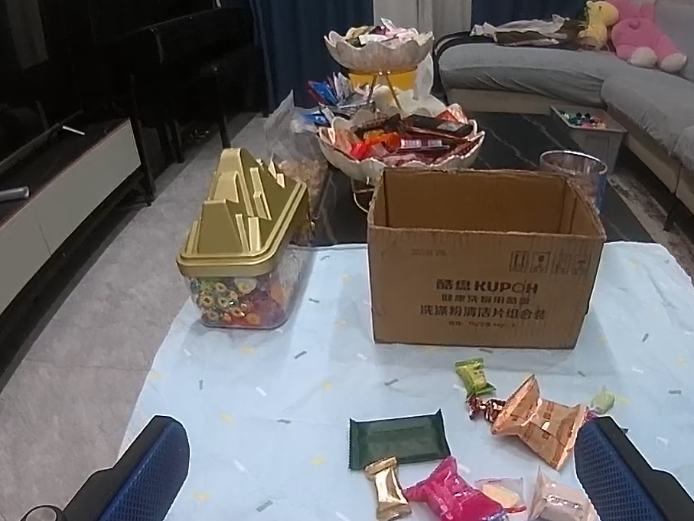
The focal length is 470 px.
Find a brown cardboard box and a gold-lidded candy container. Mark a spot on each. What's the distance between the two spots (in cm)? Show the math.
Brown cardboard box: pixel (478, 258), depth ≈ 43.9 cm
Gold-lidded candy container: pixel (240, 261), depth ≈ 49.6 cm
Offset in the image plane ≈ 24.5 cm
Depth offset = 49.6 - 43.9 = 5.7 cm
Total distance = √(offset in the image plane² + depth offset²) = √(24.5² + 5.7²) = 25.2 cm
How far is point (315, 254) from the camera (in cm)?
67.5
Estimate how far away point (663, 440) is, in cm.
39.0
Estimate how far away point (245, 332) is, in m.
0.550
